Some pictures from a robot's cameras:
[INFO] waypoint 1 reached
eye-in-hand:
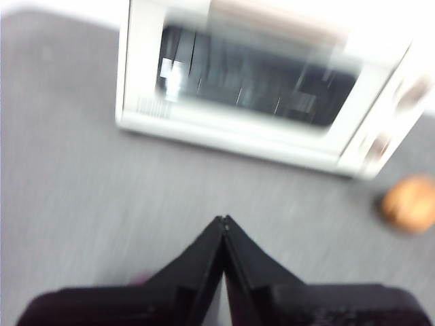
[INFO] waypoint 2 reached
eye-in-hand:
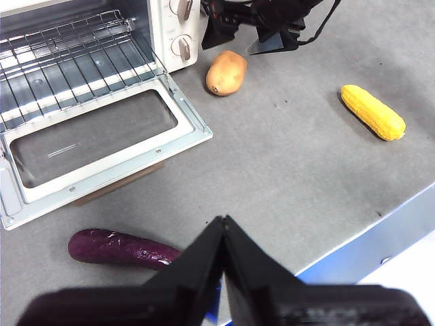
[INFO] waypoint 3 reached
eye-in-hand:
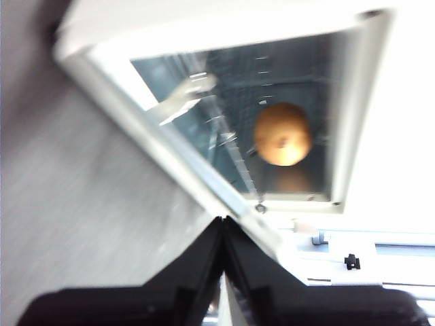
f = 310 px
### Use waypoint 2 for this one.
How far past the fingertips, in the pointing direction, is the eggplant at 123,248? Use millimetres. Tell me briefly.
Around 221 millimetres to go.

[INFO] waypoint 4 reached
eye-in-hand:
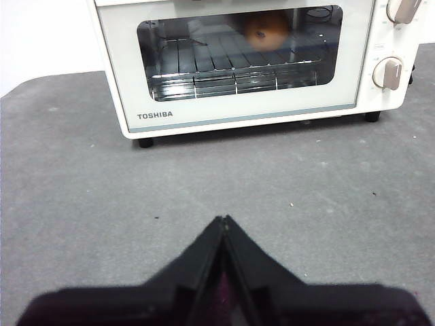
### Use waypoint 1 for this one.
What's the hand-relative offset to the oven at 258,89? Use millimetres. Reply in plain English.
To get to the oven at 258,89: 41 millimetres to the right, 26 millimetres up and 266 millimetres forward.

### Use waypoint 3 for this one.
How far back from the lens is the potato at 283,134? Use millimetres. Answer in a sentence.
I'd estimate 302 millimetres.

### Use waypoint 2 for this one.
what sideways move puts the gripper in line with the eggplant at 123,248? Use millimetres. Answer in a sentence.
It's 125 millimetres to the left.

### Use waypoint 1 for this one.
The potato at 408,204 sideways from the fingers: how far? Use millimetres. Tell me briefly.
About 226 millimetres to the right.

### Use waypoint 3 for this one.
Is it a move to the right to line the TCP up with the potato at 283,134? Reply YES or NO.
YES

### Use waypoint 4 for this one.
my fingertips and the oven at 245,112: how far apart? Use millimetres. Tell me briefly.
About 286 millimetres straight-line.

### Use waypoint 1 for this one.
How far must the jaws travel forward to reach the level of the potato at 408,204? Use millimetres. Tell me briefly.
Close to 234 millimetres.

